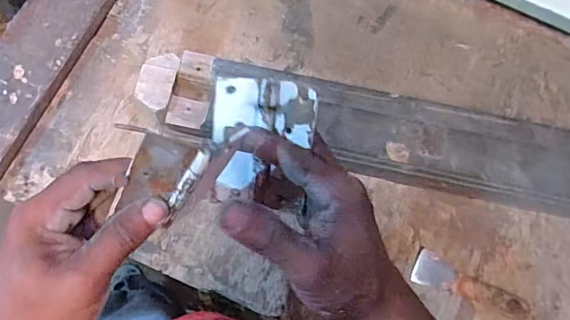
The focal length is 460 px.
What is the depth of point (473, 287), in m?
0.59
